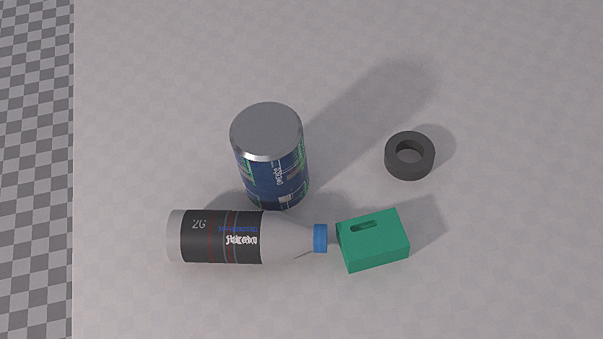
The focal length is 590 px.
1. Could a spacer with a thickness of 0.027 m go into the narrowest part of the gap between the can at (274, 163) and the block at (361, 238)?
Yes
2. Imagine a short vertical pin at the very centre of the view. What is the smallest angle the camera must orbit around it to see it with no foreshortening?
About 58 degrees
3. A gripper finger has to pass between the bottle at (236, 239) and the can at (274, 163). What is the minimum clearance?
About 0.015 m
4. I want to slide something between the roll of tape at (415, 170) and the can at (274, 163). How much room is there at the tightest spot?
About 0.089 m
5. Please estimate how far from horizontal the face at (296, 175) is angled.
About 90 degrees
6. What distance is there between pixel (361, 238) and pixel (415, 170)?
About 0.107 m
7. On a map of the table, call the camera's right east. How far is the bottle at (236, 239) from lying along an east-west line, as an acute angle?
About 3 degrees
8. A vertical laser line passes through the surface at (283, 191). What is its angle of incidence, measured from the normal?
About 90 degrees
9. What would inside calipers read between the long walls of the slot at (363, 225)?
About 0.008 m
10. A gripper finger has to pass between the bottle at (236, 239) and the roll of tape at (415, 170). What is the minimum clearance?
About 0.106 m
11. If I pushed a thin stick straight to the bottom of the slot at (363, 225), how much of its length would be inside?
About 0.007 m
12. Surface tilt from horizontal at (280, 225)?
About 24 degrees
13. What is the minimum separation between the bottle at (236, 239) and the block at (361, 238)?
About 0.009 m
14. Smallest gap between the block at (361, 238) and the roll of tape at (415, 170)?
About 0.052 m
